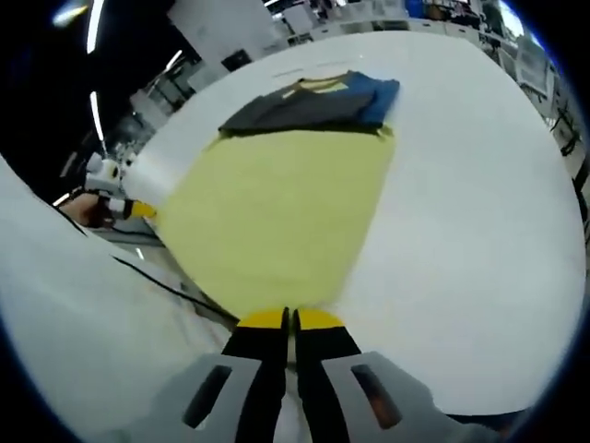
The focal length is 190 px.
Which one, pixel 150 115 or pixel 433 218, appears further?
pixel 150 115

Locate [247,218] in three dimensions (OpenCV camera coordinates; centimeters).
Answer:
(-5.0, -0.5, 21.8)

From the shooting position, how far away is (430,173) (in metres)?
0.145

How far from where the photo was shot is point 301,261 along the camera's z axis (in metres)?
0.163

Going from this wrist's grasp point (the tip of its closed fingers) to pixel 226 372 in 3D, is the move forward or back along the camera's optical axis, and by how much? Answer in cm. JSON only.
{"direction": "back", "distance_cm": 7.1}

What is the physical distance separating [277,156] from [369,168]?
0.126 meters

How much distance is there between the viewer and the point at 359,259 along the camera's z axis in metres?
0.141

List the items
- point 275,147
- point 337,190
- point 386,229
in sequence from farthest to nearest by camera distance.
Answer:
point 275,147 → point 337,190 → point 386,229

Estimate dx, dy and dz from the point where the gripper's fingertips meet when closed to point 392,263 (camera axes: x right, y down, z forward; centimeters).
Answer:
(6.2, -2.5, 0.1)

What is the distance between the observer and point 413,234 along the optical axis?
0.130m

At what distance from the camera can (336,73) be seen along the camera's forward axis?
0.340 meters

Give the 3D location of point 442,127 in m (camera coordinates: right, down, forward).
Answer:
(0.179, -0.112, 0.160)

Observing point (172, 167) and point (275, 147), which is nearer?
point (275, 147)

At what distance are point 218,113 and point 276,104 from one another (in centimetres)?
33.6

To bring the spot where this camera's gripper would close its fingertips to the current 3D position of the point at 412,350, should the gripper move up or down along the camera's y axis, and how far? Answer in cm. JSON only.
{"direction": "down", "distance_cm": 3.0}

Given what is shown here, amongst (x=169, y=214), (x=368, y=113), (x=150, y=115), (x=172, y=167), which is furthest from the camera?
(x=150, y=115)

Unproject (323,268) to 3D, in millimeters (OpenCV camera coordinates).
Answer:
(25, 36, 152)

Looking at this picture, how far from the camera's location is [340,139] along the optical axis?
21.6 centimetres

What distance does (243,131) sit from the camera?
0.344 meters

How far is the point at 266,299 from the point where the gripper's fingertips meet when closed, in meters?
0.039

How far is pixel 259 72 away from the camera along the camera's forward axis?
0.673m

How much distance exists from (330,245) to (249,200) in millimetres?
119

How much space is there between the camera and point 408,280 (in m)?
0.117

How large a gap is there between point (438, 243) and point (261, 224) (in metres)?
0.168

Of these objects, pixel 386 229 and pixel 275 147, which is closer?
pixel 386 229

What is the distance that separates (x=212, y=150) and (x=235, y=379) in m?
0.405

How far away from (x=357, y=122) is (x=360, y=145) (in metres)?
0.037
